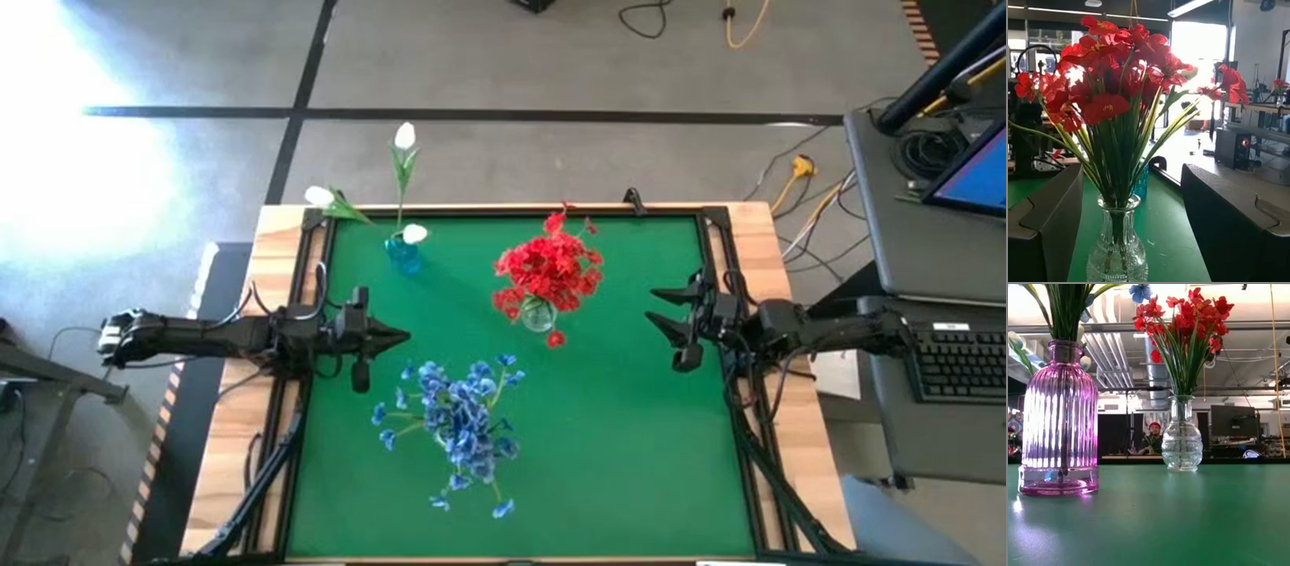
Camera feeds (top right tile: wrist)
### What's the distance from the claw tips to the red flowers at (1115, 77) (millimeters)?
141 millimeters

